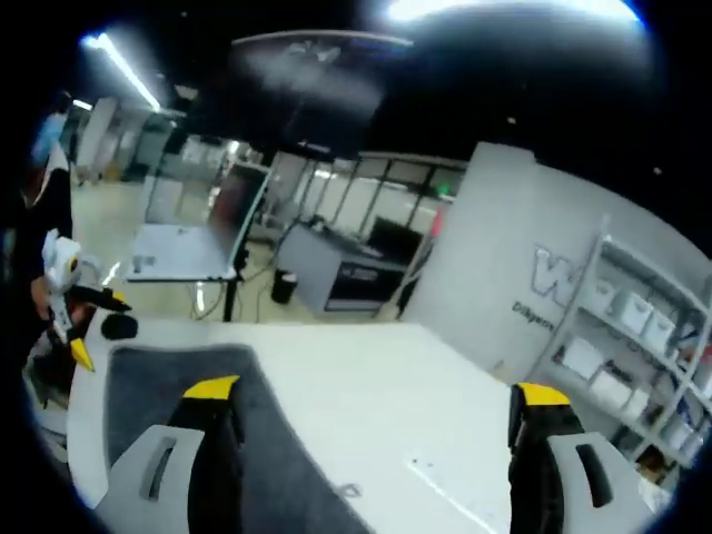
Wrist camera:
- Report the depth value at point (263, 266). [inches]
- 114.0 in
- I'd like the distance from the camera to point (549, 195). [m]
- 1.919 m
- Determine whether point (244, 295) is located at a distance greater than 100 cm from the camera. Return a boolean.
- true
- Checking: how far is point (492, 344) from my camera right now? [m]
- 2.226 m
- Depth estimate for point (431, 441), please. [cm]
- 39.3 cm
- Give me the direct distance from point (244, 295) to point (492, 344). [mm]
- 2604 mm
